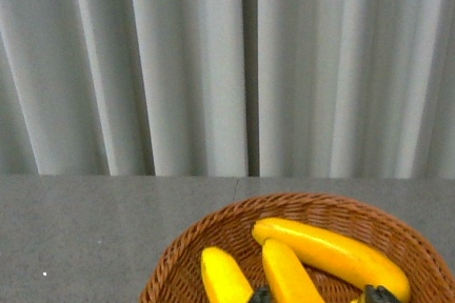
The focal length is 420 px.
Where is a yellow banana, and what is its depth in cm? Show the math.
Position in the image: (329, 251)
Edge pixels: (327, 271), (343, 236)
Size in the image = √((343 − 327)² + (271 − 236)²) = 38 px
Physical size ≈ 3.9 cm
Depth = focal length × physical size ÷ size in the image = 420 × 3.9 ÷ 38 = 43.1 cm
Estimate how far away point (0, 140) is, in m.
0.678
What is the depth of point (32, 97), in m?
0.608
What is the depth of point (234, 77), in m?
0.604
